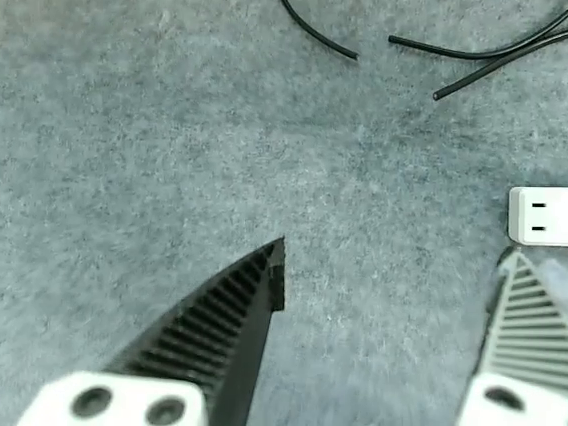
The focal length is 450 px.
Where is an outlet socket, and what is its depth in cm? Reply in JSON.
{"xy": [564, 216], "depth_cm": 22.6}
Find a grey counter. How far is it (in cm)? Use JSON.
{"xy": [136, 146], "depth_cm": 30.0}
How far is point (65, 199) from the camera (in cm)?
30.8
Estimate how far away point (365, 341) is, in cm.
26.0
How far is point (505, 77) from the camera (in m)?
0.26
